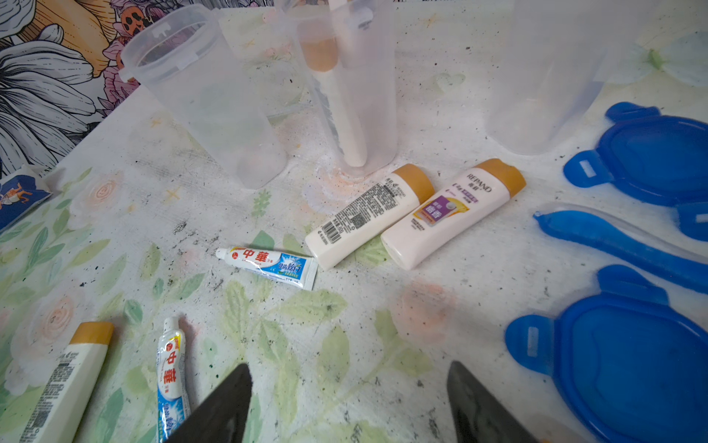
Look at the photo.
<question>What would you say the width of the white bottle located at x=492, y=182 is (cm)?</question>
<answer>3.4 cm</answer>
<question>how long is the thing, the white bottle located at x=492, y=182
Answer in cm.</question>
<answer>12.0 cm</answer>
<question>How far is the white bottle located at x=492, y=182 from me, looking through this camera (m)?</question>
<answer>0.197 m</answer>
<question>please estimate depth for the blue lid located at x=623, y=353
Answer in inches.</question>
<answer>5.8 in</answer>
